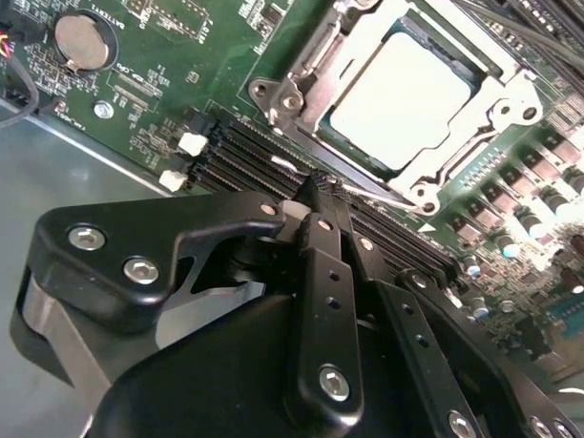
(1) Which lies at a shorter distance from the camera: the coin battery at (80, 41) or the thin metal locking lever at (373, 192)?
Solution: I'd say the coin battery.
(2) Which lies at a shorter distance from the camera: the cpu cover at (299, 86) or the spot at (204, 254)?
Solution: I'd say the spot at (204, 254).
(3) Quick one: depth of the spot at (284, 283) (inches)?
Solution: The camera is 4.0 in from the spot at (284, 283).
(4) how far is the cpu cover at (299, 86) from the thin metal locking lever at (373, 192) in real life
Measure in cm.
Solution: ~6.0 cm
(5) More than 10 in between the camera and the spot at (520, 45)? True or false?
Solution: False.
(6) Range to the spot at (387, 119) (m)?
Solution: Looks like 0.149 m.
